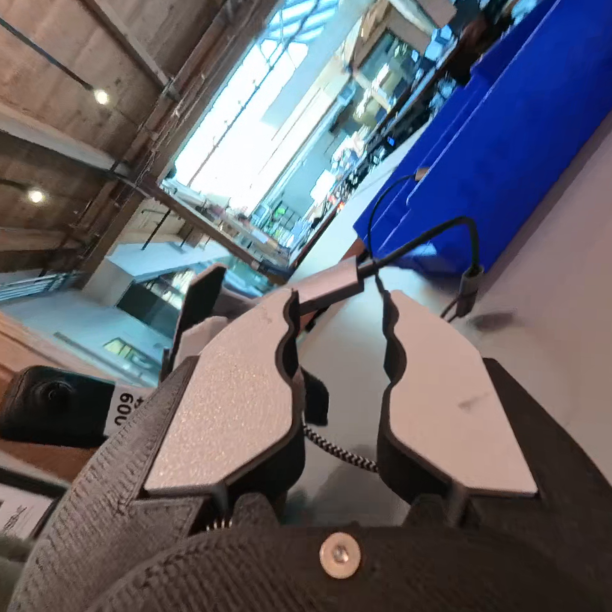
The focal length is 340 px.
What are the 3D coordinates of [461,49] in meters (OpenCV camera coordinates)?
(1.327, -2.155, 2.848)

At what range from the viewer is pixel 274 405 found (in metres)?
0.079

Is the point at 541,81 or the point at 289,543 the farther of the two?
the point at 541,81

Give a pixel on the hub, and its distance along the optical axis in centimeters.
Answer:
[332, 282], 13.6 centimeters

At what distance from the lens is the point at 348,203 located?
67.13 inches

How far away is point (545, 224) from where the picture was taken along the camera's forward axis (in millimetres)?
269

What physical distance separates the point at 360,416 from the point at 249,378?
275 mm

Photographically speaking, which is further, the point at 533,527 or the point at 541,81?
the point at 541,81

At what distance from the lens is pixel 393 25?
7.997 ft

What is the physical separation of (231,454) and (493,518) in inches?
1.93

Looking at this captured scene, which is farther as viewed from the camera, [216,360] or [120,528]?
[216,360]

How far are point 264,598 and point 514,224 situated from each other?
335mm

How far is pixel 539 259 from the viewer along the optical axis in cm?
24.8

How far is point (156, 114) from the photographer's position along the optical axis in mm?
5043

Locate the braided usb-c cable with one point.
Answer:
(341,452)

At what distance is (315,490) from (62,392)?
8.71 inches

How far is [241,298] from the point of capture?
208mm

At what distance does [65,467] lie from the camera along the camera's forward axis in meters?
0.784

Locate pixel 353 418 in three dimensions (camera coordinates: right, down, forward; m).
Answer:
(0.050, 0.117, 0.348)
